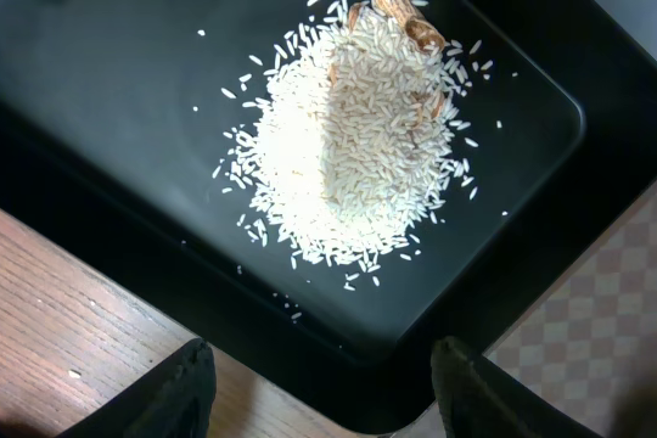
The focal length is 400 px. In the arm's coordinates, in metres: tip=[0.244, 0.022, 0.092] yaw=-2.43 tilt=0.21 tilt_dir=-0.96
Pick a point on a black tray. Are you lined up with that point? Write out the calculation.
Black tray: at (80, 77)
Spot straight below the gripper: (314, 238)
Gap right in the picture: about -0.105 m
Gap up in the picture: about 0.075 m
Picture right, in the arm's axes = (cos(yaw), sin(yaw)) = (cos(-2.43), sin(-2.43)) = (-0.757, -0.653)
Picture up, in the arm's axes = (-sin(yaw), cos(yaw)) = (0.653, -0.757)
Move = gap right * picture right + gap up * picture up = -0.105 * (-0.757, -0.653) + 0.075 * (0.653, -0.757) = (0.128, 0.012) m
Goal = tip + move = (0.244, 0.022) + (0.128, 0.012) = (0.372, 0.034) m
Length of the move = sqrt(0.128^2 + 0.012^2) = 0.129 m
Lined up (within 0.02 m)? 0.129 >= 0.02, so no
